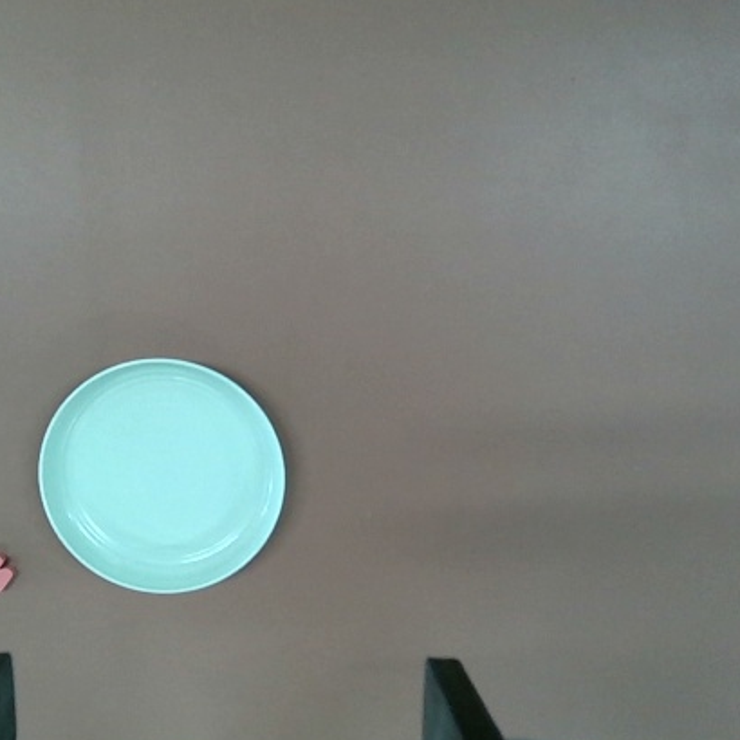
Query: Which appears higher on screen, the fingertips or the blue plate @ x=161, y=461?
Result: The blue plate @ x=161, y=461.
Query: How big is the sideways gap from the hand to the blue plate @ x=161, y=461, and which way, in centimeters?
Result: 7.7 centimeters to the left.
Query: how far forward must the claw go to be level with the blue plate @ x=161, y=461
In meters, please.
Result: 0.421 meters.
